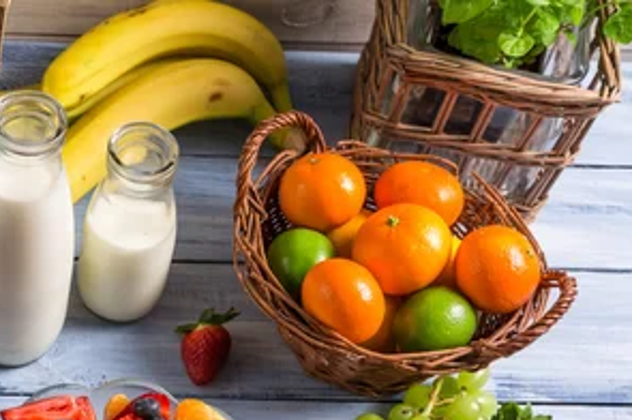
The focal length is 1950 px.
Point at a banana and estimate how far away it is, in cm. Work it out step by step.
Location: (163, 108)
Edges: (63, 153), (247, 73)
Apparent size = √((247 − 63)² + (153 − 73)²) = 201 px
Actual size ≈ 13.8 cm
Depth = focal length × actual size ÷ apparent size = 1950 × 13.8 ÷ 201 = 133.9 cm
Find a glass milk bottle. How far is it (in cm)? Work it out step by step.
Location: (18, 234)
Edges: (7, 365), (31, 93)
Apparent size = √((31 − 7)² + (365 − 93)²) = 273 px
Actual size ≈ 16.5 cm
Depth = focal length × actual size ÷ apparent size = 1950 × 16.5 ÷ 273 = 117.9 cm
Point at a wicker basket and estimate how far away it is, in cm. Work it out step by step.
Location: (324, 339)
Edges: (234, 211), (530, 343)
Apparent size = √((530 − 234)² + (343 − 211)²) = 324 px
Actual size ≈ 20.0 cm
Depth = focal length × actual size ÷ apparent size = 1950 × 20.0 ÷ 324 = 120.4 cm
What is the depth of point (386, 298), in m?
1.210
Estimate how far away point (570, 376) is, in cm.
129.8
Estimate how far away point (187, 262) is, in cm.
132.7
